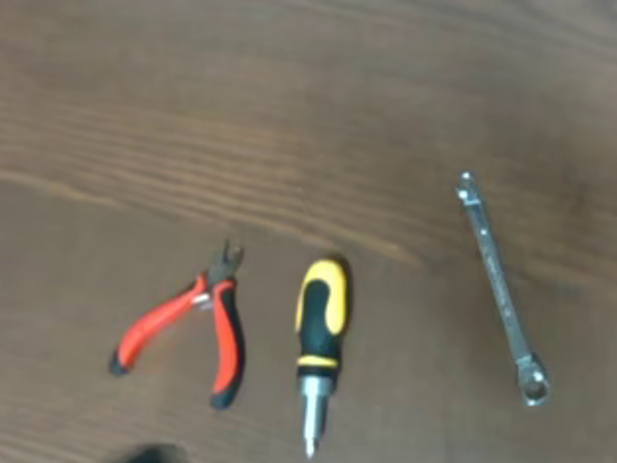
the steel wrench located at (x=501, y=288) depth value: 40.3 centimetres
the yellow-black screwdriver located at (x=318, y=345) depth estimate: 39.5 centimetres
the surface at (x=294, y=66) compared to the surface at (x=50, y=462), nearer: the surface at (x=50, y=462)
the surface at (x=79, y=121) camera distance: 52.6 centimetres
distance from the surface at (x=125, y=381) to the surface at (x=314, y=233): 15.4 centimetres
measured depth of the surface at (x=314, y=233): 45.1 centimetres
